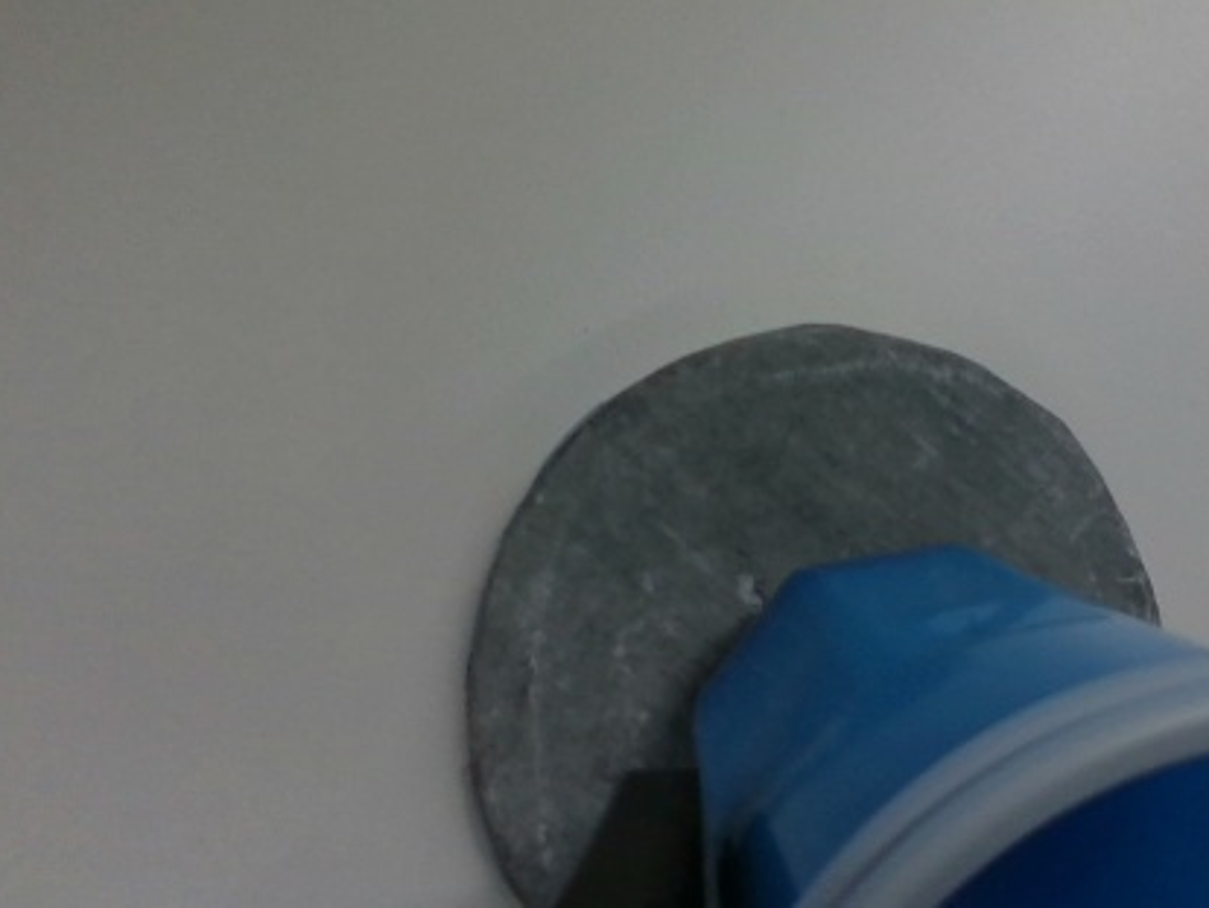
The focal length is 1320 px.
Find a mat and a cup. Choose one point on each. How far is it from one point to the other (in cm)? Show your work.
Mat: pixel (728, 529), depth: about 17.2 cm
Cup: pixel (1108, 731), depth: about 16.2 cm
Offset across the image: about 5.2 cm
Depth offset = 17.2 - 16.2 = 1.0 cm
Distance = sqrt(offset across the image^2 + depth offset^2) = sqrt(5.2^2 + 1.0^2) = 5.3 cm
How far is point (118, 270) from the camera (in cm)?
16.5
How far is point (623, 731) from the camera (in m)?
0.168
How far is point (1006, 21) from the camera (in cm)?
18.1
